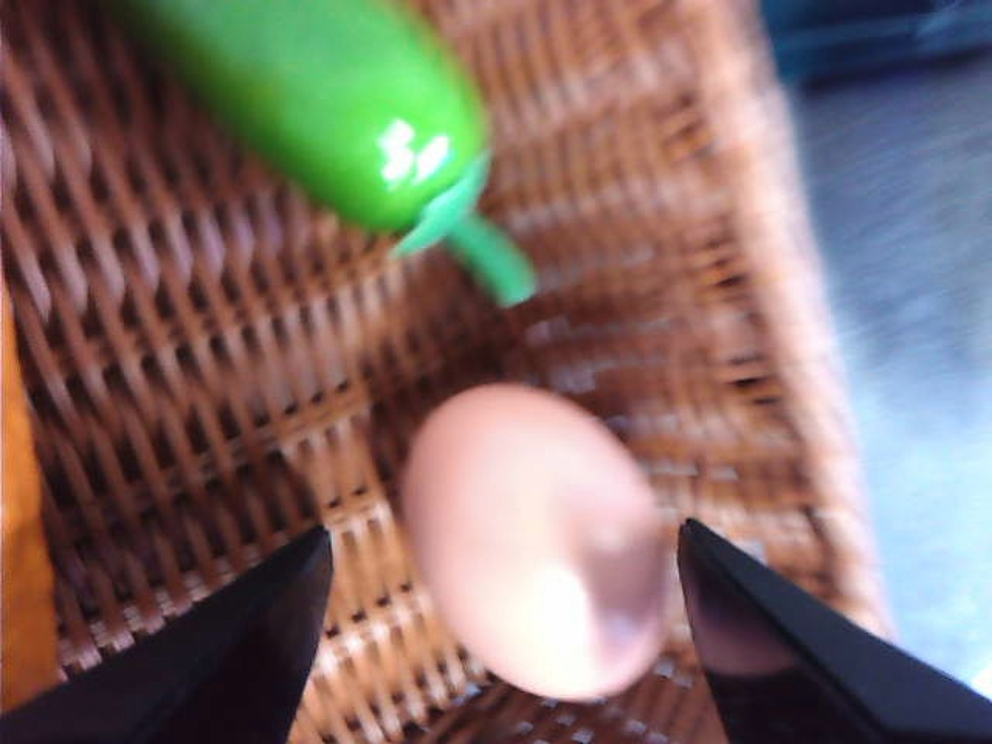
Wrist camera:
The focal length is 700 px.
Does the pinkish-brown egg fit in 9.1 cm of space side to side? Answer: yes
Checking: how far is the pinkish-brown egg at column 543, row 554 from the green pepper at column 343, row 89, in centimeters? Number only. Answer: 8
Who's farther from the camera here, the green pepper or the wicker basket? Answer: wicker basket
